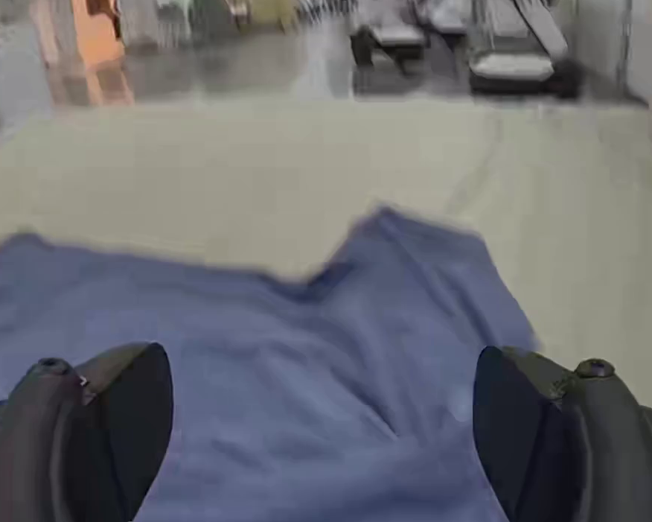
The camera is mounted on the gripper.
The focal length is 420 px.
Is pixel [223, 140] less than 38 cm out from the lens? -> No.
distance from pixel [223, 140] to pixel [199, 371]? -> Straight line: 60.4 cm.
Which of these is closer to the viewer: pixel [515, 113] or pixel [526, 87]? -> The closer one is pixel [515, 113].
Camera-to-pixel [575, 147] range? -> About 69.2 cm.
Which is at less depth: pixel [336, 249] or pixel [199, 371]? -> Pixel [199, 371].
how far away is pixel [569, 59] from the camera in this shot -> Its depth is about 202.9 cm.
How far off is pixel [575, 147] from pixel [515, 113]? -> Just about 24.1 cm.
